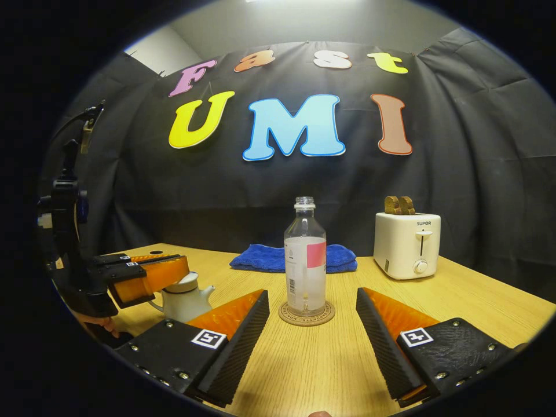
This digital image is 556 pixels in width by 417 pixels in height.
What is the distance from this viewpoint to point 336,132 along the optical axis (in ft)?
1.844

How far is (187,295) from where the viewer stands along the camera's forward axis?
0.195 m

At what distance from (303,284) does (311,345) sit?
0.324ft

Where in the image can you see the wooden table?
(461, 302)

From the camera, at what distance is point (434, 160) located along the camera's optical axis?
46.7cm

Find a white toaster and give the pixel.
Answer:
(407, 244)

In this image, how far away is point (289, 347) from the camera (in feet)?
0.546

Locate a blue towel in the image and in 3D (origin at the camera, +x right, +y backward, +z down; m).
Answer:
(266,259), at (-0.036, -0.494, 0.157)

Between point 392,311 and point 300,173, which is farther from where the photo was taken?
point 300,173

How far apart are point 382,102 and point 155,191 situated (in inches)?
41.77

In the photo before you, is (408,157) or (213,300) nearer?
(213,300)

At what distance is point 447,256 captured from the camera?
1.478ft

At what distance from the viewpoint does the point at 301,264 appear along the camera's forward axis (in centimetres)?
22.8

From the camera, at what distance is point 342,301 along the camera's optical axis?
0.275m

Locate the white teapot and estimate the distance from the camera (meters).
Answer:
(185, 300), 0.193 meters

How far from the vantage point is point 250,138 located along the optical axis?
2.094 ft

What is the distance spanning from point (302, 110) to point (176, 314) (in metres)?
0.734

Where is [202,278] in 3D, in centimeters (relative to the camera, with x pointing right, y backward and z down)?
(-19.5, -40.7, 19.1)

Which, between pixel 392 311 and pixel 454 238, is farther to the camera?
pixel 454 238

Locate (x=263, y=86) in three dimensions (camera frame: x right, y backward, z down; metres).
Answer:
(-0.092, -0.638, -0.597)

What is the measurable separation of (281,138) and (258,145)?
88 mm

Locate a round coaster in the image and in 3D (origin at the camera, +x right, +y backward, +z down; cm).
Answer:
(306, 315), at (3.5, -23.3, 18.1)
